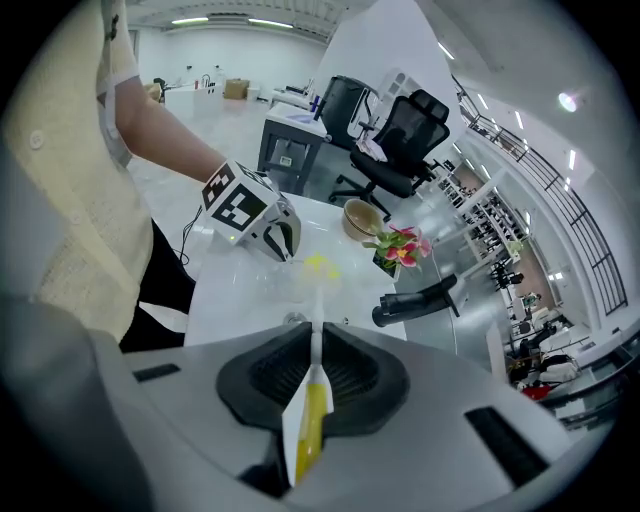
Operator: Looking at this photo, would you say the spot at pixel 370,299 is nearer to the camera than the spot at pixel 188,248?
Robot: Yep.
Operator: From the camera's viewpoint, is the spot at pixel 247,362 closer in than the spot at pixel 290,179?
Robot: Yep.
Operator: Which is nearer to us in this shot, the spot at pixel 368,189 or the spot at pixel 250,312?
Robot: The spot at pixel 250,312.
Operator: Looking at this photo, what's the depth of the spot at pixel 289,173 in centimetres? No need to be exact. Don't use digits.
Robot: One hundred nine centimetres.
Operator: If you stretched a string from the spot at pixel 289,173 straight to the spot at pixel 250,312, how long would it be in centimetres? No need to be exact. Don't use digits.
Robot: One hundred twelve centimetres.
